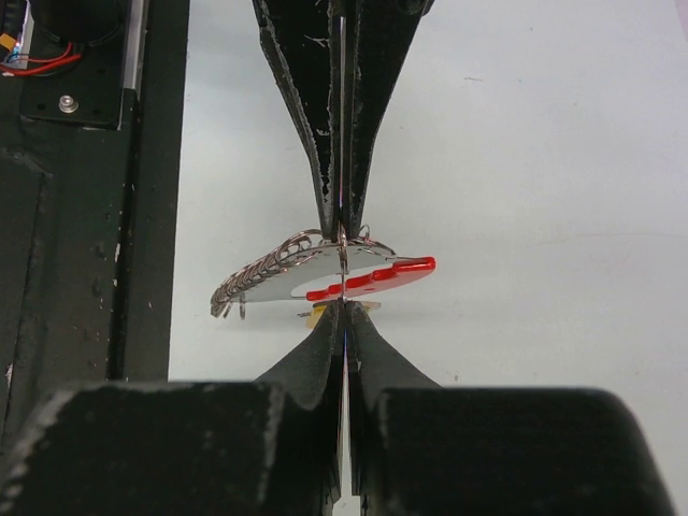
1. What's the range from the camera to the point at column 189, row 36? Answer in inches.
16 in.
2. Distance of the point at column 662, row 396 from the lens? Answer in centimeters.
45 cm.
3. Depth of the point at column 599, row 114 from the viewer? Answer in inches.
21 in.
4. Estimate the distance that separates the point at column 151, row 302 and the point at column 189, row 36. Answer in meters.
0.26 m.
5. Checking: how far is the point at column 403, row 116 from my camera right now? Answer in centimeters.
45 cm.
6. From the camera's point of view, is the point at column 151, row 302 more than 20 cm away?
Yes.
